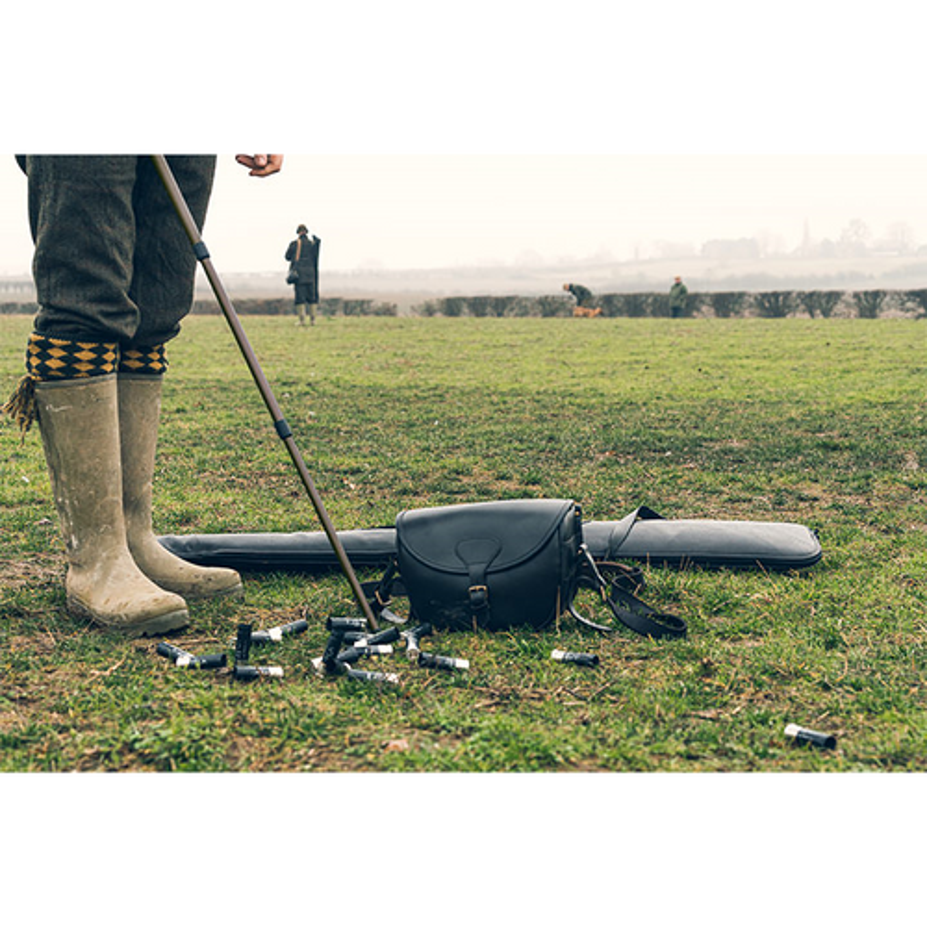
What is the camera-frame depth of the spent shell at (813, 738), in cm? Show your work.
Opposite edges: (784, 730), (836, 745)
Physical span across the view ≈ 13.8 cm
Apparent span = sqrt((836 - 784)^2 + (745 - 730)^2) = 54 px
Focal length ≈ 970 px
Distance = focal length * physical span / apparent span = 970 * 13.8 / 54 = 247.9 cm
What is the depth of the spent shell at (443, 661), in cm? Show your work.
Opposite edges: (417, 658), (469, 667)
Physical span across the view ≈ 16.2 cm
Apparent span = sqrt((469 - 417)^2 + (667 - 658)^2) = 53 px
Distance = focal length * physical span / apparent span = 970 * 16.2 / 53 = 296.5 cm
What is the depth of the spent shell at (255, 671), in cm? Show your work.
Opposite edges: (232, 672), (284, 672)
Physical span across the view ≈ 15.5 cm
Apparent span = 284 - 232 = 52 px
Distance = focal length * physical span / apparent span = 970 * 15.5 / 52 = 289.1 cm
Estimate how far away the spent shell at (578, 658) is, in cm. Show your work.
Opposite edges: (550, 655), (599, 661)
Physical span across the view ≈ 15.3 cm
Apparent span = sqrt((599 - 550)^2 + (661 - 655)^2) = 49 px
Distance = focal length * physical span / apparent span = 970 * 15.3 / 49 = 302.9 cm
